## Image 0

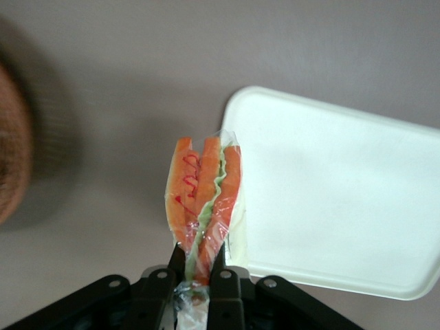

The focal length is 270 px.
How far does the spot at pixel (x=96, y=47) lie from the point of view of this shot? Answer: 30.4 cm
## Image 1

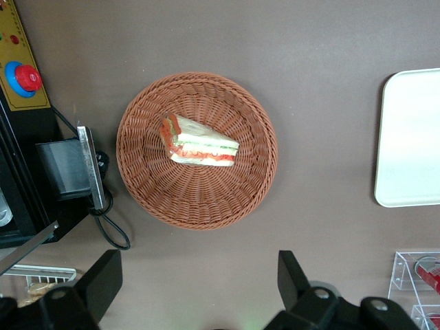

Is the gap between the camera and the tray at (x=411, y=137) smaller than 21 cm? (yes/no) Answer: no
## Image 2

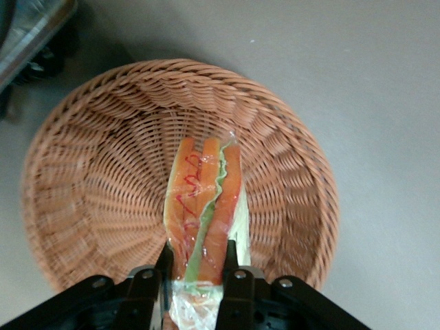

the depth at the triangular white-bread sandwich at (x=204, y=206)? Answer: 15.1 cm
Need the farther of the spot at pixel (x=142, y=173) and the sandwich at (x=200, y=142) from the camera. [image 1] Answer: the spot at pixel (x=142, y=173)
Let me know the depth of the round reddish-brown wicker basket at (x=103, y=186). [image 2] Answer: 28.1 cm
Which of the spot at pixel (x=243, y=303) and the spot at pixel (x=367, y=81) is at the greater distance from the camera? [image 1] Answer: the spot at pixel (x=243, y=303)
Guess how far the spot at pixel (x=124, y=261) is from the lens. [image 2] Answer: 30.4 cm
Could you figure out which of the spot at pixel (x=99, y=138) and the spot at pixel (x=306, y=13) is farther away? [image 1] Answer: the spot at pixel (x=99, y=138)
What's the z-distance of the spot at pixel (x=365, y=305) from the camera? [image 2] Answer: 31.7 cm
